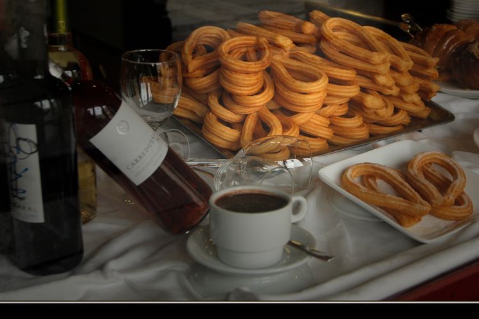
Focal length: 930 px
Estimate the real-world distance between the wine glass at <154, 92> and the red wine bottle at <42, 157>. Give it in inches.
10.1 inches
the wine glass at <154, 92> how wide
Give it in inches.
3.0 inches
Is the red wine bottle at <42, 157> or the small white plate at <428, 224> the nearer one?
The red wine bottle
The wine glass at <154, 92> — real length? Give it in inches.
7.9 inches
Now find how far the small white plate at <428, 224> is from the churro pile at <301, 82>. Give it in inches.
11.3 inches
